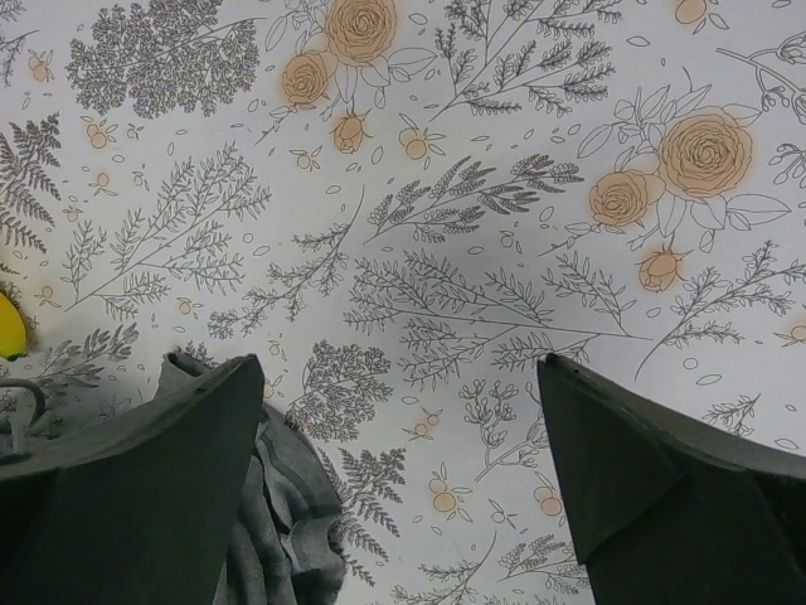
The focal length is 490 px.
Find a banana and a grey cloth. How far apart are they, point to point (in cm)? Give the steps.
Banana: pixel (13, 328), depth ≈ 31.8 cm
Grey cloth: pixel (283, 560), depth ≈ 27.1 cm
Offset across the image ≈ 22.8 cm
Depth offset = 31.8 - 27.1 = 4.7 cm
Straight-line distance = √(offset across the image² + depth offset²) = √(22.8² + 4.7²) = 23.3 cm
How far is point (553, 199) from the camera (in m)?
0.241
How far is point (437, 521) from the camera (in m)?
0.274
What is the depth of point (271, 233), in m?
0.279
